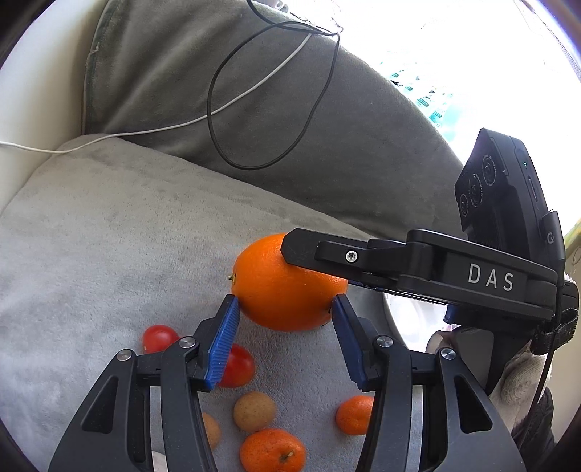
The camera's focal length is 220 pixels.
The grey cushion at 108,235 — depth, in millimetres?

About 134 millimetres.

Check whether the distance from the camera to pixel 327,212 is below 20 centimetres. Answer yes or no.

No.

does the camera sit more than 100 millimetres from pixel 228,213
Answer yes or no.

Yes.

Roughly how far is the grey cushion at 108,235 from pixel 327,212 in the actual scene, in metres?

About 0.285 metres.

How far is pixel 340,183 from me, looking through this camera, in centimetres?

About 29.1 centimetres.

